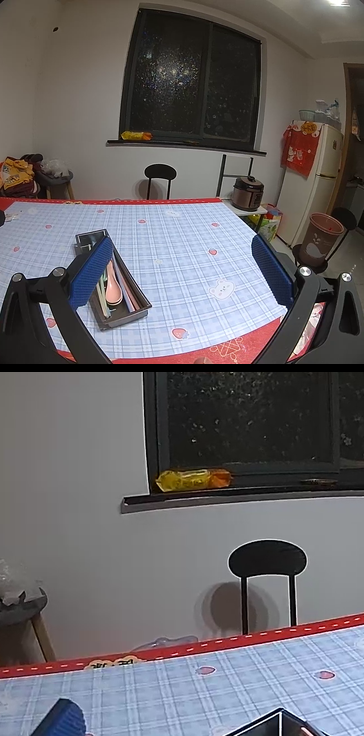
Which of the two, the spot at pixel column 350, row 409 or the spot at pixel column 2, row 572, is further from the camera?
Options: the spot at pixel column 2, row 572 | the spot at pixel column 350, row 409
the spot at pixel column 350, row 409

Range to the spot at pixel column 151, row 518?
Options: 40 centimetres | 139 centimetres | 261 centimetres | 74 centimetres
139 centimetres

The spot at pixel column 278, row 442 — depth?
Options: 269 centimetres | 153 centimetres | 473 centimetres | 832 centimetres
153 centimetres

